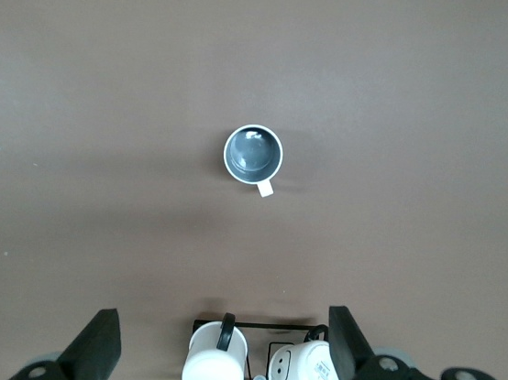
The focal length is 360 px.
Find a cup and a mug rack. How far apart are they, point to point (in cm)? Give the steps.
Cup: at (252, 151), depth ≈ 58.2 cm
Mug rack: at (283, 327), depth ≈ 63.6 cm
Difference across the image ≈ 31.6 cm
Depth difference = 63.6 − 58.2 = 5.4 cm
Distance = √(difference across the image² + depth difference²) = √(31.6² + 5.4²) = 32.1 cm
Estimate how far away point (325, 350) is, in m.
0.506
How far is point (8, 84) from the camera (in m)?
0.570
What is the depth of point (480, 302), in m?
0.625
